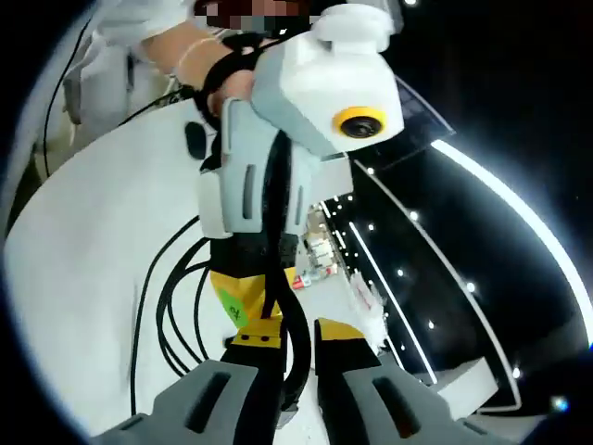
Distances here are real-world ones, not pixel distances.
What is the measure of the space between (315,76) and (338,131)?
3.4 cm

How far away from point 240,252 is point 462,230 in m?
2.925

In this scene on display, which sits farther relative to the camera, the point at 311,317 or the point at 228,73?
the point at 311,317

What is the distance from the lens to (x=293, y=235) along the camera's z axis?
12.4cm

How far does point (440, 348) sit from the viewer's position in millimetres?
2690

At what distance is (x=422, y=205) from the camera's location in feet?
9.441

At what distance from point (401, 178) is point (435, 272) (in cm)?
183.2

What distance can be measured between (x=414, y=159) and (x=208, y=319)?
11.170 feet

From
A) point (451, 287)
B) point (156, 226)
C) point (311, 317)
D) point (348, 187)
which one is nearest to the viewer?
point (156, 226)

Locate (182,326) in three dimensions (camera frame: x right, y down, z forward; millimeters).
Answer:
(-145, 122, 172)

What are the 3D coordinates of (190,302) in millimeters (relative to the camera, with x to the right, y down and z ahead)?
(-152, 105, 209)

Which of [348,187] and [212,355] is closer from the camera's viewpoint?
[212,355]

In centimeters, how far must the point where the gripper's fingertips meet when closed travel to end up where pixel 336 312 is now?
66.6

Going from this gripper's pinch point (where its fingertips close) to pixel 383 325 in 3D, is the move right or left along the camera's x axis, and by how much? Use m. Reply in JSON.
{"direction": "right", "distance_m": 0.294}

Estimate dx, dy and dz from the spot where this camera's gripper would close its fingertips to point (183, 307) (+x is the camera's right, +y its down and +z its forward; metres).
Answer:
(-0.163, 0.049, 0.065)

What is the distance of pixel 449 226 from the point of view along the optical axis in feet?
7.601

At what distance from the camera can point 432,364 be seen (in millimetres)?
2877

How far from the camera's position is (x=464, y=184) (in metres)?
1.851

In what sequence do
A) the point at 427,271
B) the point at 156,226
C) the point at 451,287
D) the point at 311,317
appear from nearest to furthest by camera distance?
1. the point at 156,226
2. the point at 311,317
3. the point at 451,287
4. the point at 427,271

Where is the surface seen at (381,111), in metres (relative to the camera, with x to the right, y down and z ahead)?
(0.034, -0.050, 0.073)

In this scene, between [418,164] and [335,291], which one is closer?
[335,291]

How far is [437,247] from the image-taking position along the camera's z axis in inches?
98.10

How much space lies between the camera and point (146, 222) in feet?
0.576

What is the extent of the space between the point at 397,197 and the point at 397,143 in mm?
3338

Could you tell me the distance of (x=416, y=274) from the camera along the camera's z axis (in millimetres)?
3456

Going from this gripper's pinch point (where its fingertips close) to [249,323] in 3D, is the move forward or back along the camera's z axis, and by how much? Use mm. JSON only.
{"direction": "back", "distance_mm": 37}

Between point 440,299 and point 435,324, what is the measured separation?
64.5 cm
